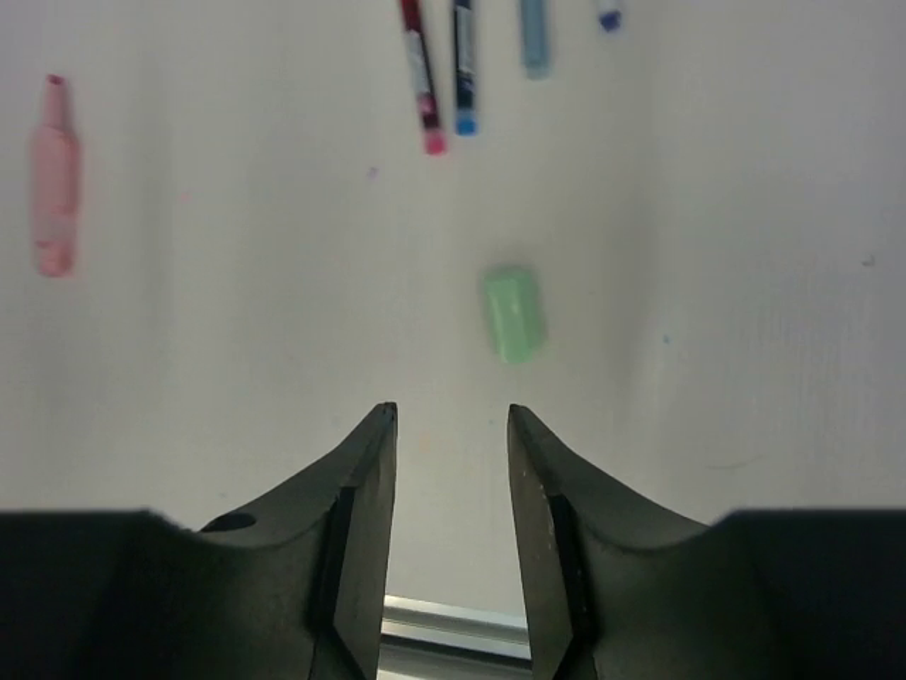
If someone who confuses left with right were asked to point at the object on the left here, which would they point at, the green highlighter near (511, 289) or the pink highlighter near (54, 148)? The green highlighter.
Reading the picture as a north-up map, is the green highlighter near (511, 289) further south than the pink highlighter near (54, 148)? Yes.
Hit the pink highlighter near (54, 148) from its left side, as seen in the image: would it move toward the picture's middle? Yes.
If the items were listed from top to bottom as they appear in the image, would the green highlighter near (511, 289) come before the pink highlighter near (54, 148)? No.
